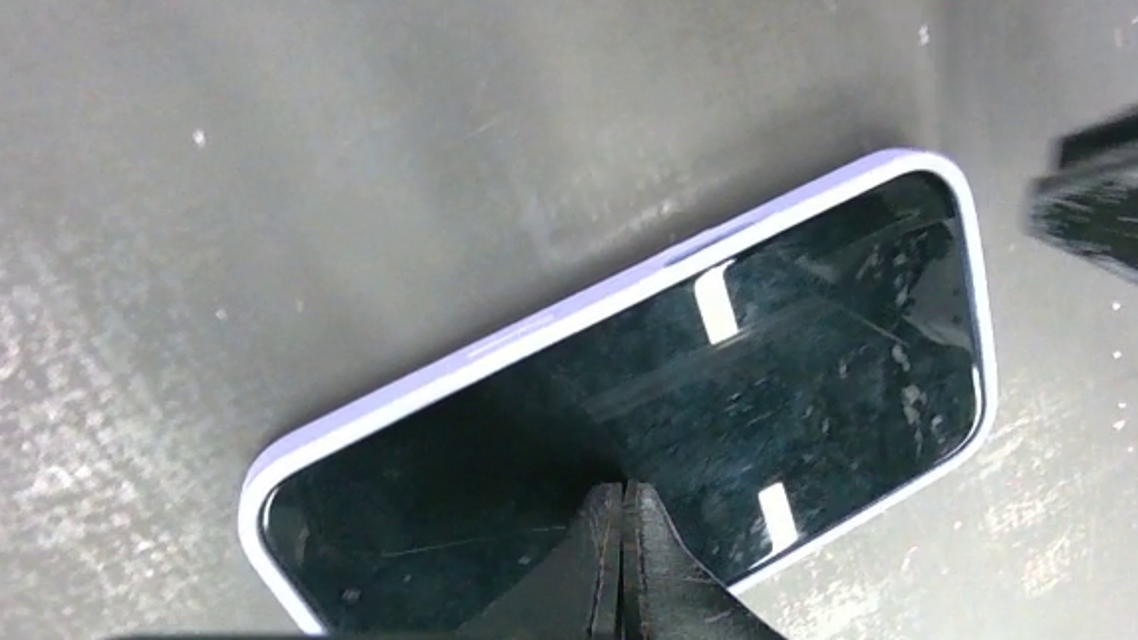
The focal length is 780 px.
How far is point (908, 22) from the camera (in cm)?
14.9
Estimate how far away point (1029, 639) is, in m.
0.23
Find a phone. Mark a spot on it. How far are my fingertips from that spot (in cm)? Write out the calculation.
Where the fingertips would meet: pixel (622, 504), depth ≈ 14.9 cm
Phone: pixel (787, 372), depth ≈ 15.4 cm
Forward = object depth − fingertip depth = 15.4 − 14.9 = 0.5 cm
Right of the fingertips ≈ 3.3 cm
Down from the fingertips ≈ -2.6 cm
Total distance = √(forward² + right² + down²) = √(0.5² + 3.3² + (-2.6)²) = 4.2 cm
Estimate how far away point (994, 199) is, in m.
0.17
